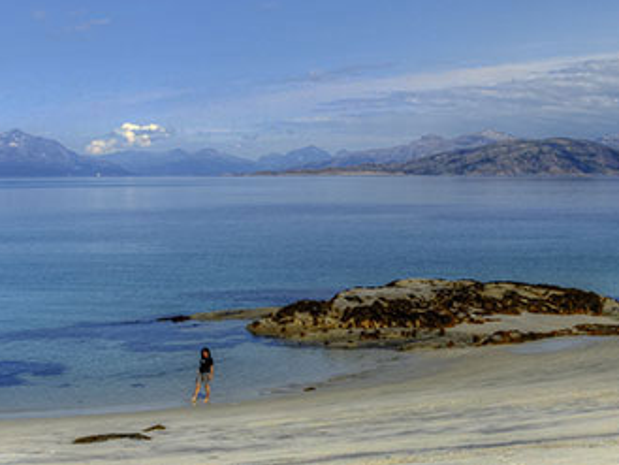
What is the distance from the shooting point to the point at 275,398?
25780mm

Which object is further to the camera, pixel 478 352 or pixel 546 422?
pixel 478 352

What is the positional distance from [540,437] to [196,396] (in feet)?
39.4

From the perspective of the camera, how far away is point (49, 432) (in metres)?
21.5

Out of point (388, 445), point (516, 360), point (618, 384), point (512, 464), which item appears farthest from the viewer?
point (516, 360)

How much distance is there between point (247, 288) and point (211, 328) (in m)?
13.2

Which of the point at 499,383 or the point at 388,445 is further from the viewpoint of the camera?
the point at 499,383

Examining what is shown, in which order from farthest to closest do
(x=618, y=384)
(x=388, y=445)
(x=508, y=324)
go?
(x=508, y=324) > (x=618, y=384) > (x=388, y=445)

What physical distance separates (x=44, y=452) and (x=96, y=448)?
1.03 m

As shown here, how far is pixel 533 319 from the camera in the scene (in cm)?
3575

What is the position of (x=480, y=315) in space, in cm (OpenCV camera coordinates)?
(712, 345, 3620)

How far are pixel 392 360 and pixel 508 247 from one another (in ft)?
149

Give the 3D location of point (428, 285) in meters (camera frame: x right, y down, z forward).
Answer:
(5.48, 2.45, 40.40)

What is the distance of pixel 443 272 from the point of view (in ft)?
188

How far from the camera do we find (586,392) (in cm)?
2154

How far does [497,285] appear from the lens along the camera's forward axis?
4030cm

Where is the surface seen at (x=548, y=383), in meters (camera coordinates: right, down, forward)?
(6.60, 4.16, 23.88)

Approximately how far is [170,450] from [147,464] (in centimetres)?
140

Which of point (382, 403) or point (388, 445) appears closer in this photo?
point (388, 445)

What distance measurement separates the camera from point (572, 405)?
20068 millimetres

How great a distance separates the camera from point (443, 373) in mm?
27854

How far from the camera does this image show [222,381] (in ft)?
93.4

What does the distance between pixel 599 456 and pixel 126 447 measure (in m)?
9.79
